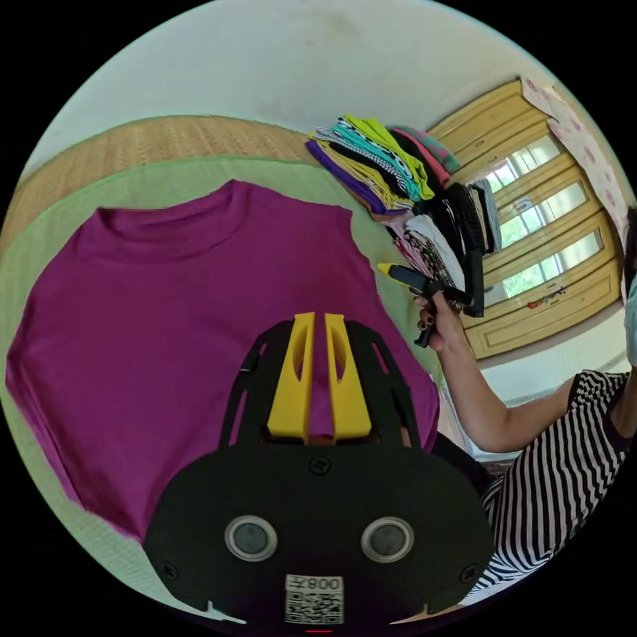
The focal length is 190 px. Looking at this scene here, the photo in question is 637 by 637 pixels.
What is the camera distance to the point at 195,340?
0.603 feet

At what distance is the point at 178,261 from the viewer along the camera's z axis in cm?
19.3

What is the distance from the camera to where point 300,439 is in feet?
0.199

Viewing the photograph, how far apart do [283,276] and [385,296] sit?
10.29 inches

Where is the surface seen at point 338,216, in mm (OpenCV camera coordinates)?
(46, -241, 413)

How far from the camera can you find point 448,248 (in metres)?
0.635

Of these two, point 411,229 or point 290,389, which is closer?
point 290,389

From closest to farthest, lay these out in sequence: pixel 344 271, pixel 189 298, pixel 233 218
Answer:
pixel 189 298 → pixel 233 218 → pixel 344 271

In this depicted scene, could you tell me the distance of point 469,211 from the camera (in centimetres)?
71.7

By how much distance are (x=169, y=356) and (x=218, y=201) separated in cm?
24.1

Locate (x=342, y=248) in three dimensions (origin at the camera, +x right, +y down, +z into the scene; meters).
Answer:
(0.050, -0.149, 0.386)

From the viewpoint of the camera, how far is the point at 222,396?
0.182 metres

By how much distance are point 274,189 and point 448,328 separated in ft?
1.422

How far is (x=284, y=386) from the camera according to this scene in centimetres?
7.6

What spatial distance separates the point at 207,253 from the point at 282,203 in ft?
0.625

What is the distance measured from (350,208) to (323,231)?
0.209 m

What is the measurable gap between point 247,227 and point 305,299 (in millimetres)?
149

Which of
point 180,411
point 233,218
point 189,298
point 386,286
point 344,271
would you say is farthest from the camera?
point 386,286

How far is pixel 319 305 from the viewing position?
302mm

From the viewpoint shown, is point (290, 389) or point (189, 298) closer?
point (290, 389)

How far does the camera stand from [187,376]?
0.547 feet

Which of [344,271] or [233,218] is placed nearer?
[233,218]

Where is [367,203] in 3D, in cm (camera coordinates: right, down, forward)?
(15.3, -35.7, 51.9)
